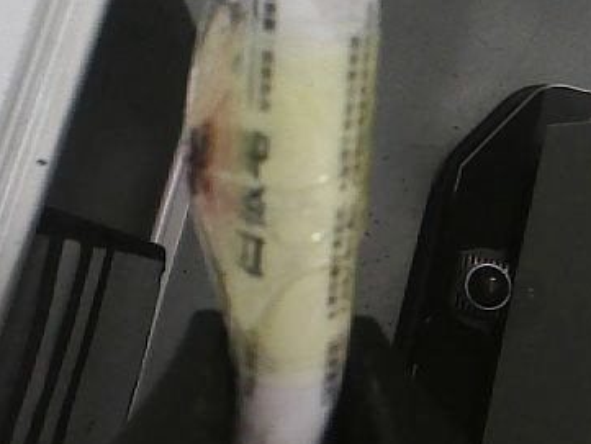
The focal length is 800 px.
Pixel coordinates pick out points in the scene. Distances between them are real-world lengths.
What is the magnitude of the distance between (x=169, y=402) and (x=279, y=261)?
0.071 ft

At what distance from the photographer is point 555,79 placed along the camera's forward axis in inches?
41.82

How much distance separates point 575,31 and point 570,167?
379 mm

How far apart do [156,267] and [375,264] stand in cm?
49.1

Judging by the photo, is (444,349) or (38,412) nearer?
(38,412)

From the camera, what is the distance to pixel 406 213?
1018 mm

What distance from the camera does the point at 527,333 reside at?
78.1 cm

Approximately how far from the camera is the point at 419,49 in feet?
3.517

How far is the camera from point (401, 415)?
88mm

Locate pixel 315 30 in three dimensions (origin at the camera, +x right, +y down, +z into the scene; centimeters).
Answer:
(0.2, -2.2, 9.0)

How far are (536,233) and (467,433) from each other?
21.5 centimetres

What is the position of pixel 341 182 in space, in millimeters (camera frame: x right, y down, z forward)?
(6, -5, 98)

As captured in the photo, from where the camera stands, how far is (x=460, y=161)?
3.099 feet

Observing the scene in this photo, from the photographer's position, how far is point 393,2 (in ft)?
3.557

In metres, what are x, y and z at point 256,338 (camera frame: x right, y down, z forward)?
(-0.005, 0.015, 0.105)

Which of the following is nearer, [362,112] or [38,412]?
[362,112]

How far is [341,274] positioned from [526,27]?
105.2 centimetres

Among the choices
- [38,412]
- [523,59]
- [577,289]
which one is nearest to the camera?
[38,412]

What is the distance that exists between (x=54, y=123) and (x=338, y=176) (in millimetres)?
149

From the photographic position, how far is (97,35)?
0.235m

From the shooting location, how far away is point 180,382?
3.66 inches

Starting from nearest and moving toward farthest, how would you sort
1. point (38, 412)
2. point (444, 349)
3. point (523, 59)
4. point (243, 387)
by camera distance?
point (243, 387), point (38, 412), point (444, 349), point (523, 59)

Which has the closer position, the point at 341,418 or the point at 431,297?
the point at 341,418
